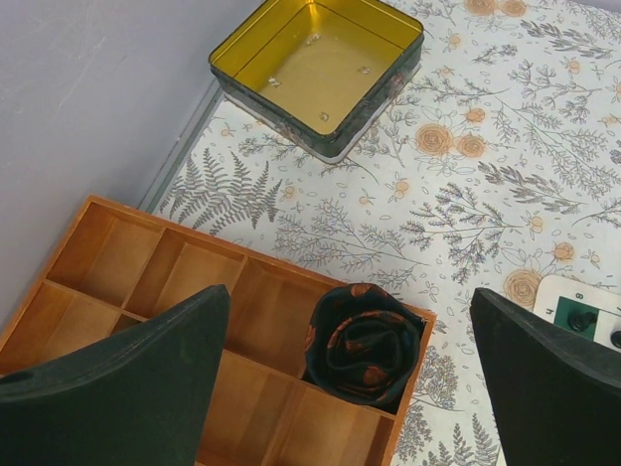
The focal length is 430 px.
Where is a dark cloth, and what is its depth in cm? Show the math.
Pixel: (366, 330)
Endpoints: (340, 398), (383, 290)
Size in the image = sqrt((383 - 340)^2 + (398 - 290)^2) = 116 px
Real size ≈ 8.6 cm
Distance from the camera = focal length * real size / size in the image = 430 * 8.6 / 116 = 31.9 cm
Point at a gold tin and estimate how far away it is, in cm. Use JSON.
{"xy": [316, 60], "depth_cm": 50.2}
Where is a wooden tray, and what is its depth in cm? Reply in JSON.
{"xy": [114, 260], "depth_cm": 42.5}
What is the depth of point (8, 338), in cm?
36.1
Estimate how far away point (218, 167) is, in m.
0.463
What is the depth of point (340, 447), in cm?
36.3
